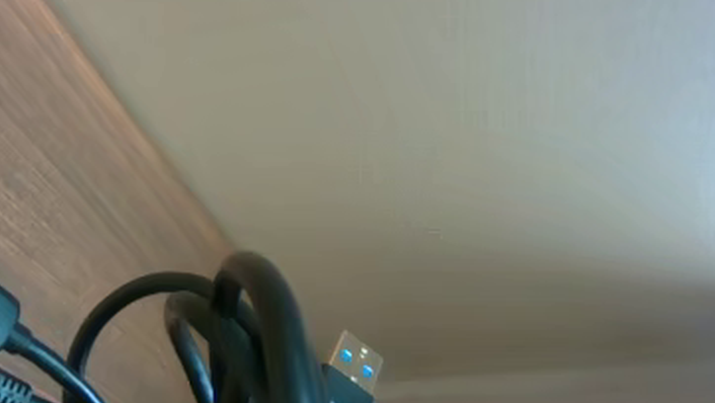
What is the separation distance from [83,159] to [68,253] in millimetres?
72

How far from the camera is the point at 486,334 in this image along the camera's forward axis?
825 mm

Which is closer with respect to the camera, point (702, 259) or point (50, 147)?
point (50, 147)

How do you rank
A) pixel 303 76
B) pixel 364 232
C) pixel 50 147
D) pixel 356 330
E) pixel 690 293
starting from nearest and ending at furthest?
pixel 50 147 → pixel 303 76 → pixel 364 232 → pixel 690 293 → pixel 356 330

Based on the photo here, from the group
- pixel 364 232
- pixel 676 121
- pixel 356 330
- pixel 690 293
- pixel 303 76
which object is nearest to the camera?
pixel 303 76

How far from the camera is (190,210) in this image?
0.583 meters

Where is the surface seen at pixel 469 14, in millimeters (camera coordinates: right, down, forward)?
(74, -125, 442)

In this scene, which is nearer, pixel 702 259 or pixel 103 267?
pixel 103 267

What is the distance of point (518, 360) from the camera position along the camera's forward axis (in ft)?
2.890

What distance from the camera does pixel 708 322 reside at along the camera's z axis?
79.3 cm

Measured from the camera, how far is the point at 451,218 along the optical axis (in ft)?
2.064

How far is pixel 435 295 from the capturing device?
75.0 centimetres

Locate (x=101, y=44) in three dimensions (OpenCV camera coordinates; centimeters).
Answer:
(-18.8, -11.5, 46.3)

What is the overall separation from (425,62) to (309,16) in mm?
92

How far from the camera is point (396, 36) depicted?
457 mm

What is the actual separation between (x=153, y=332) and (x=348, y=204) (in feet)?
0.721

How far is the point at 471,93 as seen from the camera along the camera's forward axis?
50.0 centimetres

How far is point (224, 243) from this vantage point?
0.646m

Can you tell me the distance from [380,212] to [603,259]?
24.7cm

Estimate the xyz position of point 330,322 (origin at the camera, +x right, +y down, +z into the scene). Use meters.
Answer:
(-0.035, 0.156, 0.814)

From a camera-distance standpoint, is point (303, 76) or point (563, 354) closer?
point (303, 76)

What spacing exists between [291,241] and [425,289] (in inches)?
6.86

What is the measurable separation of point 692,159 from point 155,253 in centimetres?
45.6
